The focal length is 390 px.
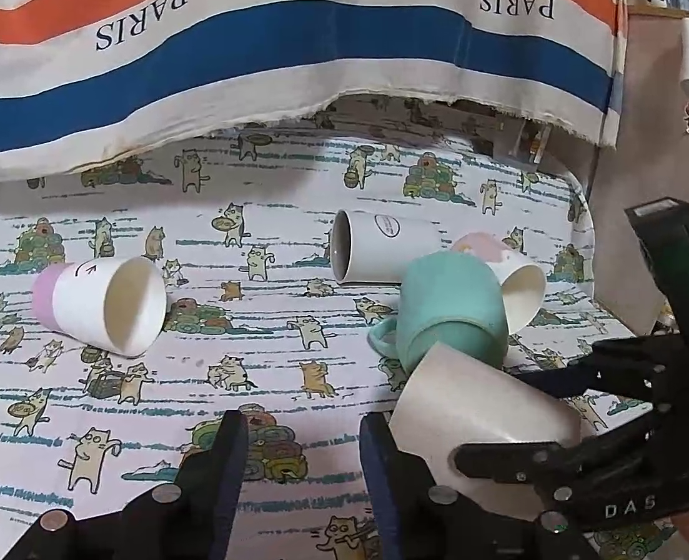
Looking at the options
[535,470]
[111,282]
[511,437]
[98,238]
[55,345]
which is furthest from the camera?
[98,238]

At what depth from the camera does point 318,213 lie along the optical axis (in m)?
0.46

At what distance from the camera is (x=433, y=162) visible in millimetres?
474

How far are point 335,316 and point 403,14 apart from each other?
1.092 feet

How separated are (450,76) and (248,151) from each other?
24.4 cm

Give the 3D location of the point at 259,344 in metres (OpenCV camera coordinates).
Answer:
(-0.071, 0.053, 0.311)

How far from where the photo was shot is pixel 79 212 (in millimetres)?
367

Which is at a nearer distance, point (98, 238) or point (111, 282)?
point (111, 282)

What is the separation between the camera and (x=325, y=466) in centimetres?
20.9

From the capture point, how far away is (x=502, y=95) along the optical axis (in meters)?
0.46

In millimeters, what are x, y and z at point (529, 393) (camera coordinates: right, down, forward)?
(102, 58, 184)

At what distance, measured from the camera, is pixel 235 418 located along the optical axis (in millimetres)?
109

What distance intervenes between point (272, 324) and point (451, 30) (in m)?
0.36

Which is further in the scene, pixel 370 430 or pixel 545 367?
pixel 545 367

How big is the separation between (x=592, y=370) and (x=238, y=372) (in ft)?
0.80

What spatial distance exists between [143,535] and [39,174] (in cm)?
39.0

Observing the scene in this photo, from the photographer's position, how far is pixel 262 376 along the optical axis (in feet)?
0.90

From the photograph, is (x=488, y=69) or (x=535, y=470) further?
(x=488, y=69)

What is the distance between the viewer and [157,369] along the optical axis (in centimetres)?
26.2

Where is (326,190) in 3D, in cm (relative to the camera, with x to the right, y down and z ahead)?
(-2.0, -10.8, 45.6)

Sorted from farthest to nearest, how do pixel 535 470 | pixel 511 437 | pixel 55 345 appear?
pixel 55 345 → pixel 511 437 → pixel 535 470

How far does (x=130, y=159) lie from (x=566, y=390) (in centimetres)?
46.4

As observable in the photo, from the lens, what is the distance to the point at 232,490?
84 millimetres
